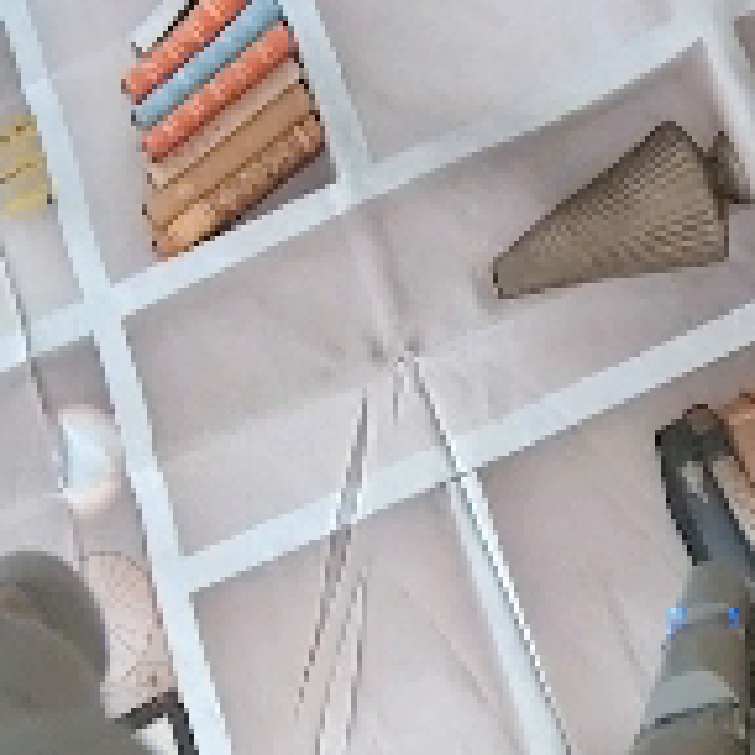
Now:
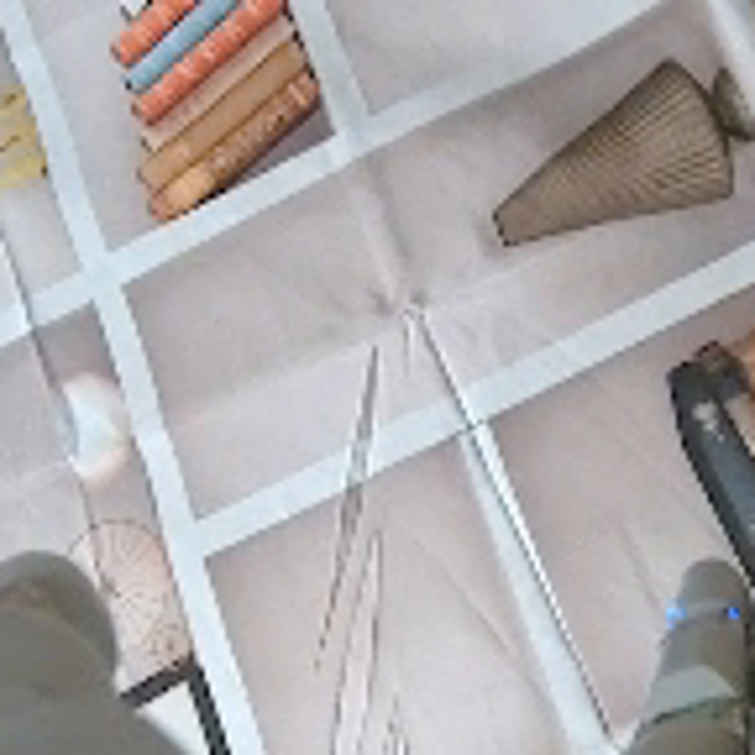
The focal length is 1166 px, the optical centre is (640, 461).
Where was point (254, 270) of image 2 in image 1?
[252, 310]
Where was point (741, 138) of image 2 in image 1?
[737, 203]
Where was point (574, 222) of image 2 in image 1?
[568, 278]
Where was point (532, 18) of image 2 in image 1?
[536, 74]
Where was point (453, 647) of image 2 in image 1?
[433, 695]
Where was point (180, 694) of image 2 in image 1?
[161, 729]
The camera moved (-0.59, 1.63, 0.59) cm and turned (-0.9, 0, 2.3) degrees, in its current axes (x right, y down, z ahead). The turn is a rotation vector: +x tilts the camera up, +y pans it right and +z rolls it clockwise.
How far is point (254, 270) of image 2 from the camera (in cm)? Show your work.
In image 1: (252, 310)
Lens distortion: small, but non-square pixels can throw off triangulation
Estimated depth ≈ 60.1 cm
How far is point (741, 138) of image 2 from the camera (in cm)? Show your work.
In image 1: (737, 203)
Lens distortion: small, but non-square pixels can throw off triangulation
Estimated depth ≈ 56.7 cm
